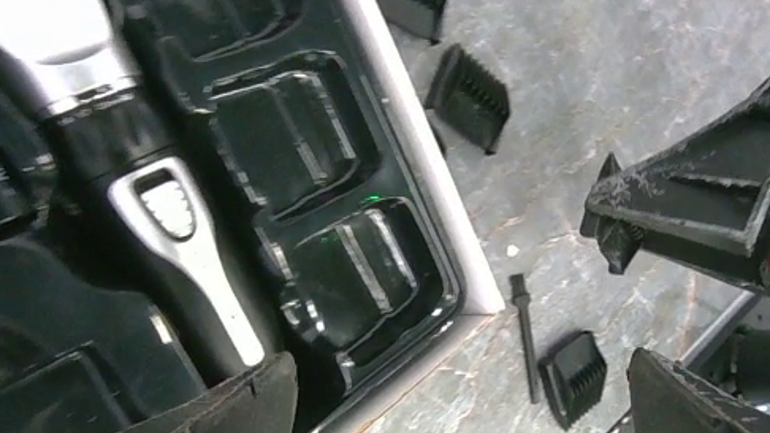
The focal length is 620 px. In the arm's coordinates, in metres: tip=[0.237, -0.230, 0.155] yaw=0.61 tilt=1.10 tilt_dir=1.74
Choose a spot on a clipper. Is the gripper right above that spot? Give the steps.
Clipper: at (27, 5)
Where the gripper would land: (241, 347)
Gap right in the image ≈ -0.082 m
Gap up in the image ≈ 0.103 m
Image right, in the arm's axes = (cos(yaw), sin(yaw)) = (cos(0.61), sin(0.61)) = (0.820, 0.573)
Image up, in the arm's axes = (-sin(yaw), cos(yaw)) = (-0.573, 0.820)
Move = gap right × image right + gap up × image up = -0.082 × (0.820, 0.573) + 0.103 × (-0.573, 0.820) = (-0.126, 0.037) m
Target = tip + move = (0.237, -0.230) + (-0.126, 0.037) = (0.111, -0.193) m
Distance to move = √((-0.126)² + 0.037²) = 0.131 m
Lined up (within 0.02 m)? 0.131 ≥ 0.02, so no
